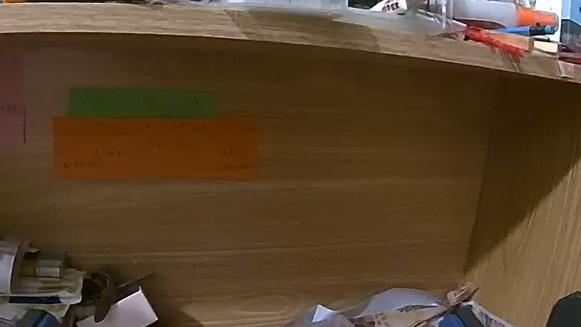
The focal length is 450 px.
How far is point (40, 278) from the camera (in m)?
0.373
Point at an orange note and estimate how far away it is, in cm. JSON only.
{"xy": [109, 150], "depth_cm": 43.0}
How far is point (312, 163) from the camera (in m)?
0.491
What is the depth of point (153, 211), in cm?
45.8
